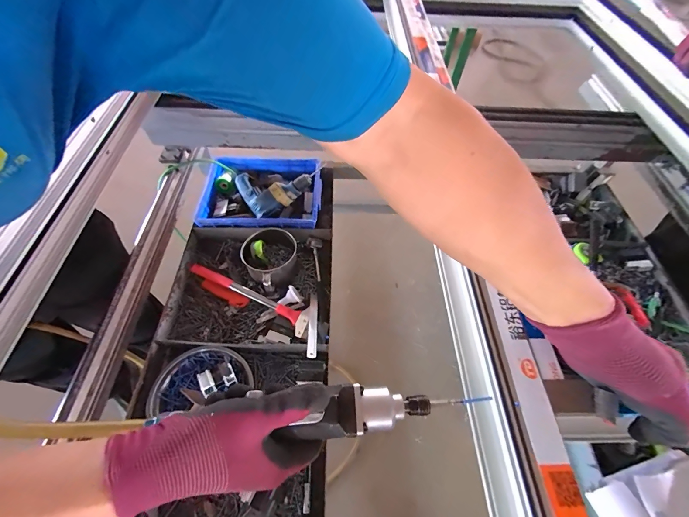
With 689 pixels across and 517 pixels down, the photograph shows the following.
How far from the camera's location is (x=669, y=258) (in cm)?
91.2

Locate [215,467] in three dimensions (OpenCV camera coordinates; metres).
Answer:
(-0.099, 0.160, 0.229)

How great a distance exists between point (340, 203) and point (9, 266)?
3.059 feet

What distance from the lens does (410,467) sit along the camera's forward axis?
1071 mm

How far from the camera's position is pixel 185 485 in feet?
0.73

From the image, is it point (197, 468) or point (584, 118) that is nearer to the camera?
point (197, 468)

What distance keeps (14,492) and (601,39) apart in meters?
1.48

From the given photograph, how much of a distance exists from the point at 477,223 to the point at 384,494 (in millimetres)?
1150

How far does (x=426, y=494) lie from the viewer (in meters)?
1.01

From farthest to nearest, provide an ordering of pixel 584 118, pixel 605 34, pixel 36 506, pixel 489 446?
1. pixel 605 34
2. pixel 584 118
3. pixel 489 446
4. pixel 36 506

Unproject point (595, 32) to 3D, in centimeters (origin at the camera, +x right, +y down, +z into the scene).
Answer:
(77.8, -70.4, 93.8)

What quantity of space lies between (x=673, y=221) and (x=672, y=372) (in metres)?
0.97

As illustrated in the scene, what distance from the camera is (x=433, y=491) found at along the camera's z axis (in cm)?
101.4

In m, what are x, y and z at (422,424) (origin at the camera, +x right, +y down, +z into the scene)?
(0.295, 0.633, 1.139)

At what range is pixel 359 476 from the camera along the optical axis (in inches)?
41.99

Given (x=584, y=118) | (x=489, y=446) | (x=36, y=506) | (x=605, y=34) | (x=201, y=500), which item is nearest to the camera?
(x=36, y=506)

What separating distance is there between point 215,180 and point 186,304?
0.38 meters

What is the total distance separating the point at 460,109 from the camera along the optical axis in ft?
0.74

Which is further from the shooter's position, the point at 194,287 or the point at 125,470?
the point at 194,287

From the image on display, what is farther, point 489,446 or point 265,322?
point 265,322

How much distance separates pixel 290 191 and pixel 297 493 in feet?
2.32

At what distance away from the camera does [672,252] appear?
0.90 metres

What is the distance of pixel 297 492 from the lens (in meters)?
0.60
